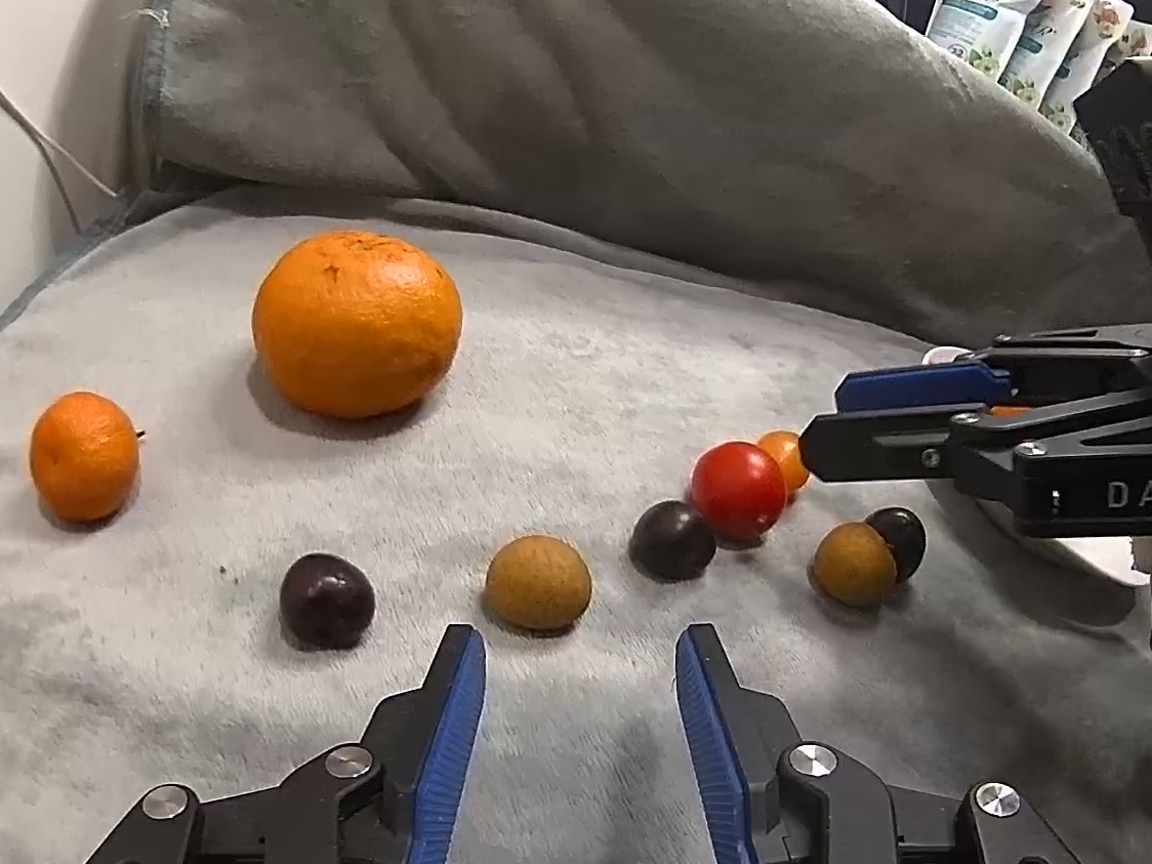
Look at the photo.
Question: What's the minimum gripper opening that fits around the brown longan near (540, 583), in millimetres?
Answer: 28 millimeters

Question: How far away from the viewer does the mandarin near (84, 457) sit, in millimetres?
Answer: 134 millimeters

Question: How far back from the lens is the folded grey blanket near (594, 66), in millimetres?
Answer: 262 millimeters

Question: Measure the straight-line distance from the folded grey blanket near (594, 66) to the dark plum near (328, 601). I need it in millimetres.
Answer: 271 millimeters

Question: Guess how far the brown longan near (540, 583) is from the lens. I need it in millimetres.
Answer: 156 millimeters

